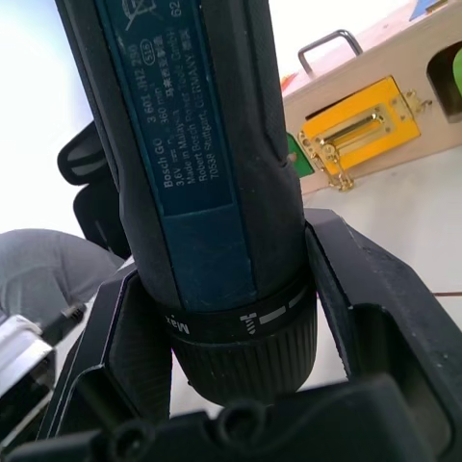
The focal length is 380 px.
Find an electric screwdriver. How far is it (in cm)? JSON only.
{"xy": [180, 74], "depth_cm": 5.7}
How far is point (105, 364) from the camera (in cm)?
6.0
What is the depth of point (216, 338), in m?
0.07
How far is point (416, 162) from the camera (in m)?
0.40
